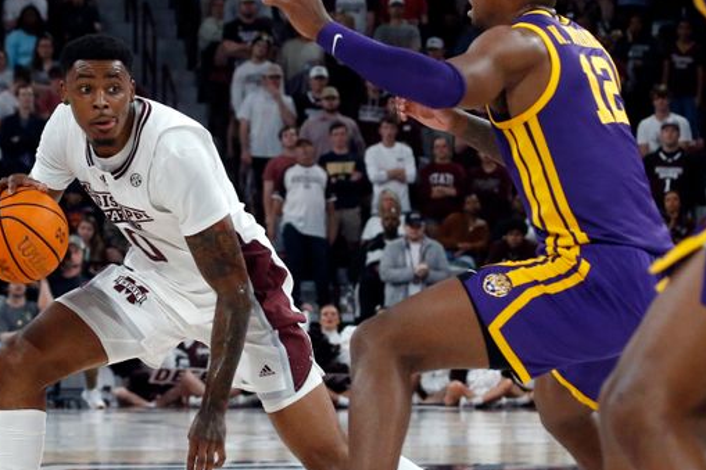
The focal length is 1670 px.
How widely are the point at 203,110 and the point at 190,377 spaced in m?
5.34

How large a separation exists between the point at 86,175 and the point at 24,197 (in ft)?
0.76

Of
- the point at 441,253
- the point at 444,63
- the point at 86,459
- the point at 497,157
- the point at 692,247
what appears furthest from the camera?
the point at 441,253

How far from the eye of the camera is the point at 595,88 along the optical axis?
5.00 m

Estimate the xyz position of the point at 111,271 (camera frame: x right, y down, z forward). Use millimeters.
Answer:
(-826, 123, 5716)

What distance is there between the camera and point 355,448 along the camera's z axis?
4680mm

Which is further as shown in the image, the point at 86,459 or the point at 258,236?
the point at 86,459

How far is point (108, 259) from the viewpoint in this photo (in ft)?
54.2

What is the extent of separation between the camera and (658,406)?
9.93 ft

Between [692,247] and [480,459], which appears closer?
[692,247]

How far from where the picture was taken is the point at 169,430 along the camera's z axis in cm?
1316

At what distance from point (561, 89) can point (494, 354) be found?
80cm

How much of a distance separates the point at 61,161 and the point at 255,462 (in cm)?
489

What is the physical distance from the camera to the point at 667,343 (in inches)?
120

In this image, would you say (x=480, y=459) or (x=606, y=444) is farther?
(x=480, y=459)

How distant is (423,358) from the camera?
4793 mm

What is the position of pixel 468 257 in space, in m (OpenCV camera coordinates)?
(1.21, 0.23, 17.65)

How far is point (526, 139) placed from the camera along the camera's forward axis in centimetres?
494

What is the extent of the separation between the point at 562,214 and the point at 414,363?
0.65 m

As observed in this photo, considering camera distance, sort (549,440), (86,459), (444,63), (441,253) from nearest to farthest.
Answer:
(444,63) → (86,459) → (549,440) → (441,253)

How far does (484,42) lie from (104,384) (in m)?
12.7

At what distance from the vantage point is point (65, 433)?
41.4 feet

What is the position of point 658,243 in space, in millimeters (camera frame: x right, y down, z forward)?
(905, 25, 4976)
